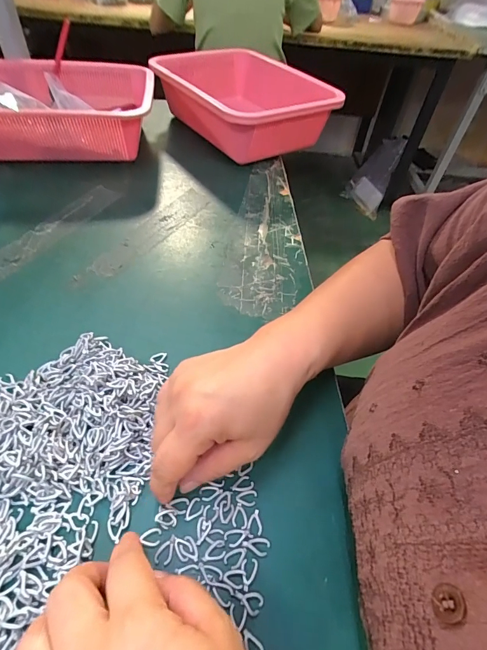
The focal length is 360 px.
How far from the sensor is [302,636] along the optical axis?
0.201m

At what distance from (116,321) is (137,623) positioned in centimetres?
24.5

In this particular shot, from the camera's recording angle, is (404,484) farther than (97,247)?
No

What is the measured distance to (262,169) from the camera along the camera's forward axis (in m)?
0.573

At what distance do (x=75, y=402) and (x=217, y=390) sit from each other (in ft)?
0.427

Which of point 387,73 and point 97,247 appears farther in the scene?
point 387,73

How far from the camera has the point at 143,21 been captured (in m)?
1.002

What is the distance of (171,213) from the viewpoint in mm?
472

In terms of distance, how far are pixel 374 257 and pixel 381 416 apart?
0.165 m

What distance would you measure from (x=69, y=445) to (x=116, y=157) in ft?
1.418

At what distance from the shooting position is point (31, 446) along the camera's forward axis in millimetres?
249

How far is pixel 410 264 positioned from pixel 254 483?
21.1 centimetres

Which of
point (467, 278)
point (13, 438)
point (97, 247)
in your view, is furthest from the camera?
point (97, 247)

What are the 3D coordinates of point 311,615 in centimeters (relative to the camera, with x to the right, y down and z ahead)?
(3.9, 16.9, 20.8)

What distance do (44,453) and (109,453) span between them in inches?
1.70

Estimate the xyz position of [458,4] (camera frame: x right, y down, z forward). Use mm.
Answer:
(1209, -1803, 2019)

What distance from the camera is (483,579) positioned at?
0.446 ft

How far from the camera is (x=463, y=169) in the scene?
7.415 ft

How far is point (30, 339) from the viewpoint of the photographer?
32.7cm

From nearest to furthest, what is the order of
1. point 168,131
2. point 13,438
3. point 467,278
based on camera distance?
point 467,278
point 13,438
point 168,131

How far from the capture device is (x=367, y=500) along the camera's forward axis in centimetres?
19.3

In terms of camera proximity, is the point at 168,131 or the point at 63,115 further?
the point at 168,131

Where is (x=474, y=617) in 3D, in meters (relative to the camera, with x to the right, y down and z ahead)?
(0.085, 0.107, 0.131)
